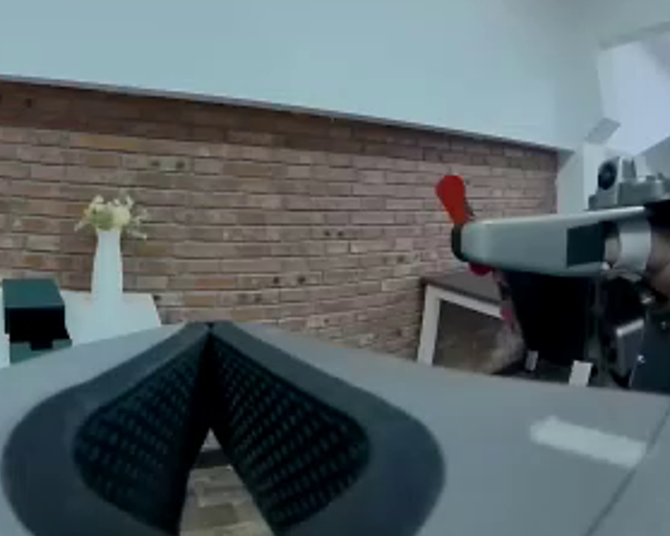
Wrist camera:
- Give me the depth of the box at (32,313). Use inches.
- Estimated at 26.8 inches.
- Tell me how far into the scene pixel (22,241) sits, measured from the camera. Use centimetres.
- The depth is 87.4 centimetres.
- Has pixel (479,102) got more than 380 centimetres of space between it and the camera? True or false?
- false
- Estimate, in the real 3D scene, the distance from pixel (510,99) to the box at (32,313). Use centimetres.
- Roughly 223.9 centimetres in a straight line.
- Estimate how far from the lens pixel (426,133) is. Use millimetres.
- It's roughly 1716 millimetres from the lens.
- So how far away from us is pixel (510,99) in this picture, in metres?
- Looks like 1.836 metres.
